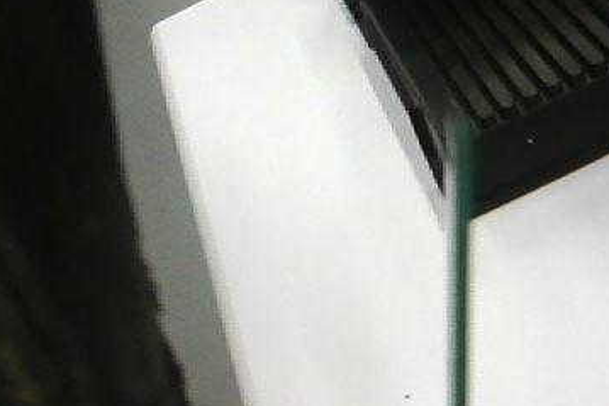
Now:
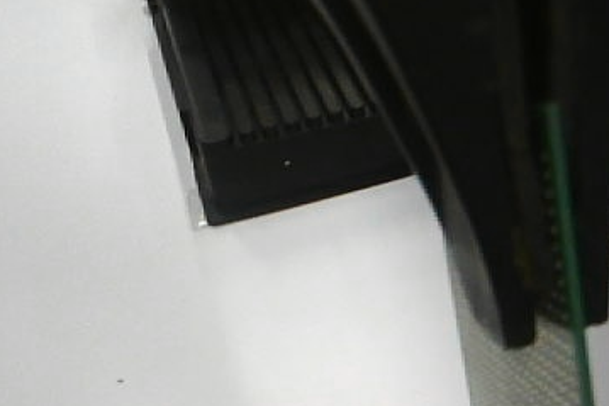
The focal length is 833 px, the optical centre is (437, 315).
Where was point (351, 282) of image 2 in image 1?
out of view
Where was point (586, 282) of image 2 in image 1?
moved
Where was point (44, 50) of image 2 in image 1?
[264, 80]
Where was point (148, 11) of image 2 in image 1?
[352, 20]
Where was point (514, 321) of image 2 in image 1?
moved
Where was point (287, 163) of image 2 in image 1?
[530, 141]
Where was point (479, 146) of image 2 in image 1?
moved
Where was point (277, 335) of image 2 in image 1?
[555, 323]
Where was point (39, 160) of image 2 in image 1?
[283, 187]
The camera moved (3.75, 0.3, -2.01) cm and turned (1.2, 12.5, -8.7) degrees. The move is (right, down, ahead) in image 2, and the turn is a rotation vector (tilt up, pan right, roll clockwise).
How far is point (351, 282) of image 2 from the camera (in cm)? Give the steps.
Same point in image 1: out of view, so can't triangulate
Depth ≈ 34.1 cm
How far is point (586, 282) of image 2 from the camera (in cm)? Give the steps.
Same point in image 1: it moved, so can't triangulate
Depth ≈ 12.3 cm
